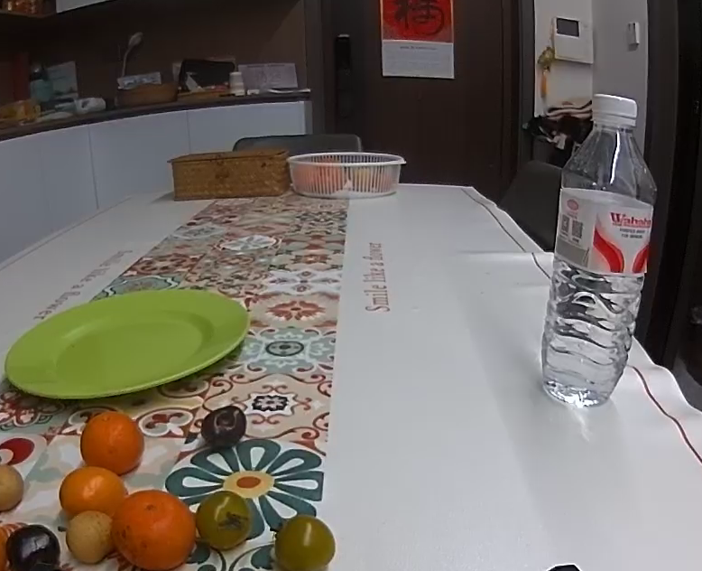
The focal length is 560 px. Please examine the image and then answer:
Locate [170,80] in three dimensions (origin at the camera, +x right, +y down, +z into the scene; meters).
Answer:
(-0.765, -0.941, 2.278)

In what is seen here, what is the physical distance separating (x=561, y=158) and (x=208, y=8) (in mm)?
1612

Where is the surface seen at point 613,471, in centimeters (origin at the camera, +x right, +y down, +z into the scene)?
(16.9, 10.9, 31.1)

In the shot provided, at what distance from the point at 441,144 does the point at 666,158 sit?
108.9cm

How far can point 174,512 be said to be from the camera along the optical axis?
0.23m

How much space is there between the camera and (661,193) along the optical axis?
1.80 meters

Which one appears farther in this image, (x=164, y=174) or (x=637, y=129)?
(x=164, y=174)

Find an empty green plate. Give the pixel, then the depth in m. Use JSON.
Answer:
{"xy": [127, 343], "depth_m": 0.472}

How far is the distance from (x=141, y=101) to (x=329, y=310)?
1993mm

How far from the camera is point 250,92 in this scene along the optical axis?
2224 mm

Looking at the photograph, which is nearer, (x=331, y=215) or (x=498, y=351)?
(x=498, y=351)

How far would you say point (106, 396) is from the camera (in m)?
0.35

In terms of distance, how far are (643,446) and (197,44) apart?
2397 mm

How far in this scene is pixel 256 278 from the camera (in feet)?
2.13

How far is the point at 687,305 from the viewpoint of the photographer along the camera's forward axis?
1895 millimetres

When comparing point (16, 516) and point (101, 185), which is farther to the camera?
point (101, 185)

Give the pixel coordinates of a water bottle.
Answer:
[599,254]

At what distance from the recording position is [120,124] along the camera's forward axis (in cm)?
207.6

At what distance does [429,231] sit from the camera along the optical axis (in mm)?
889
